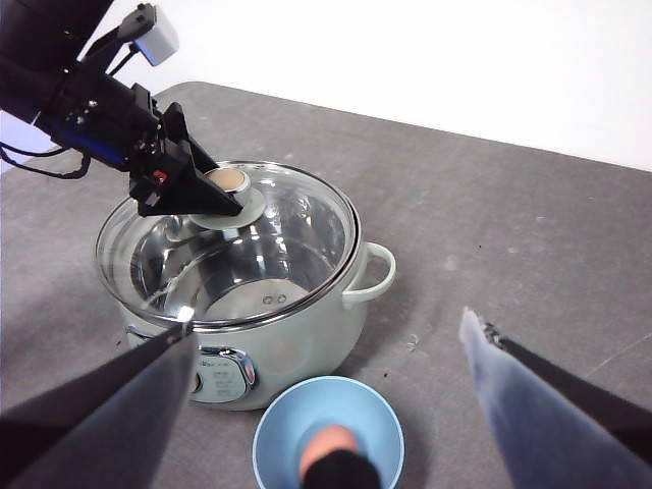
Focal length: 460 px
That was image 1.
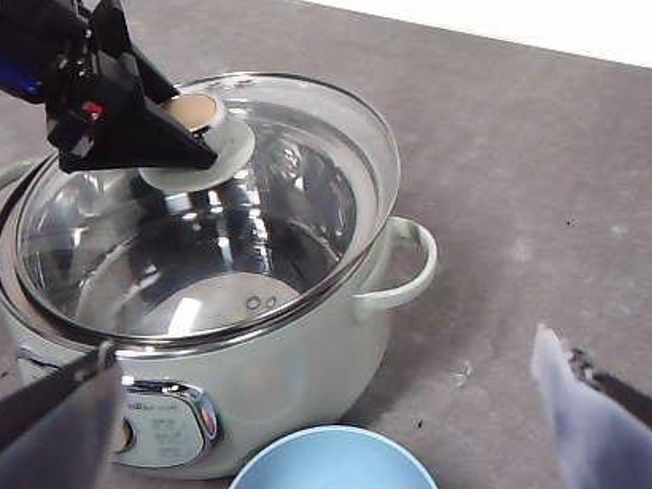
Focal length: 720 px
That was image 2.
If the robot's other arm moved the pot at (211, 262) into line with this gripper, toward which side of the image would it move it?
right
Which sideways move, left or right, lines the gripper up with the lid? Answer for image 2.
left
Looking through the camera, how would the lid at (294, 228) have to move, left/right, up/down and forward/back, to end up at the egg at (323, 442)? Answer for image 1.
right: 1.4 in, down: 7.2 in, back: 5.0 in
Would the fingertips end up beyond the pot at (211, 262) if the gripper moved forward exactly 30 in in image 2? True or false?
true
